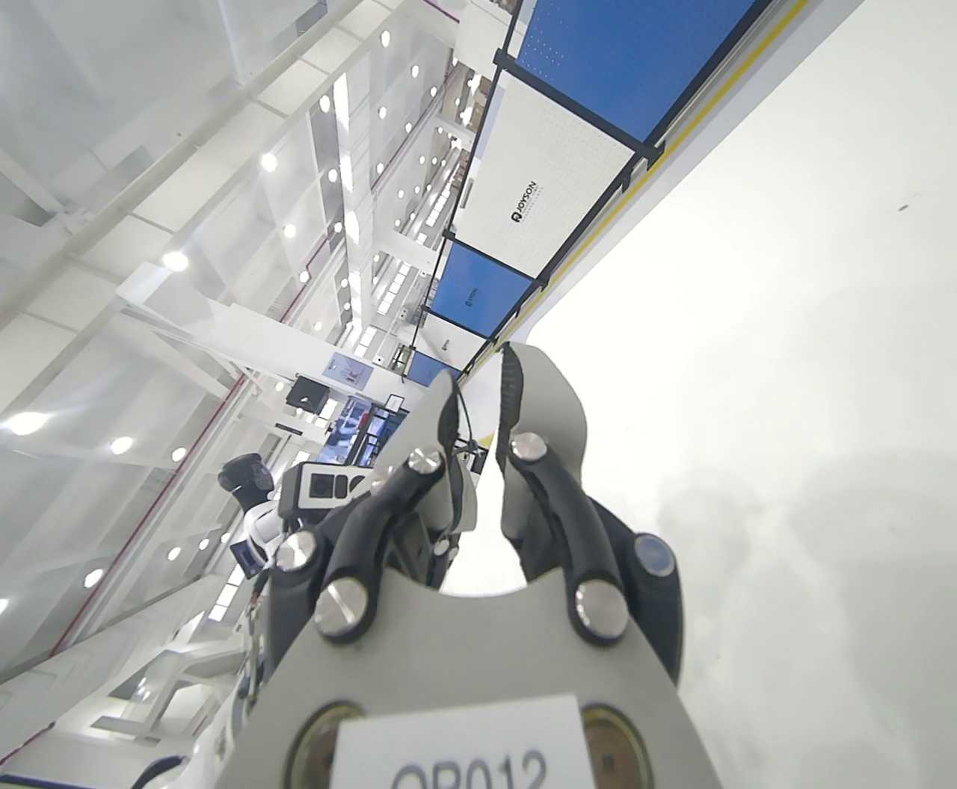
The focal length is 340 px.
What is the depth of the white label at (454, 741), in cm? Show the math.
True span ~ 3.4 cm
Edge pixels: (336, 741), (585, 741)
Span in the image = 585 - 336 = 249 px
Depth = focal length * true span / span in the image = 340 * 3.4 / 249 = 4.6 cm
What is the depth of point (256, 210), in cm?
459.7
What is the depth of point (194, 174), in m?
3.674
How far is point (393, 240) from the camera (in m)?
6.203
